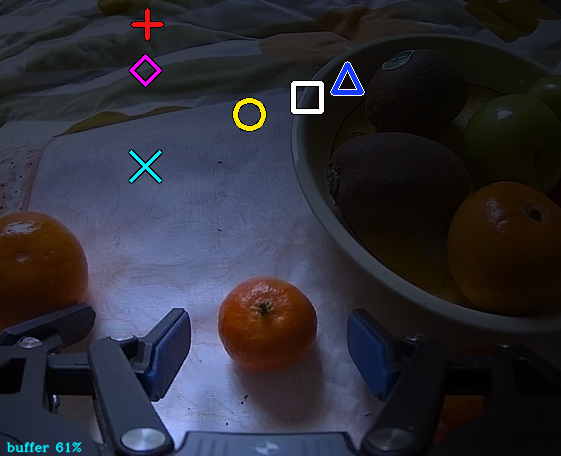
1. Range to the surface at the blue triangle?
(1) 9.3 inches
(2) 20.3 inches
1
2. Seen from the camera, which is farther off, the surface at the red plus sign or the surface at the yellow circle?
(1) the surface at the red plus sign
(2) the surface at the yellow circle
1
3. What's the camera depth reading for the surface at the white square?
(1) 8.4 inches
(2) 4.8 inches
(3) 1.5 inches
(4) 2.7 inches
1
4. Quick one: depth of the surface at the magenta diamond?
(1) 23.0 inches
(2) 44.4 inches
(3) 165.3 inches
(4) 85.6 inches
1
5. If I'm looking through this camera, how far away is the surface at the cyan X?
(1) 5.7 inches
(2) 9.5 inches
2
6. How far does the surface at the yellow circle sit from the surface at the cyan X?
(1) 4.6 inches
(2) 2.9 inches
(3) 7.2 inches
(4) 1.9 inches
2
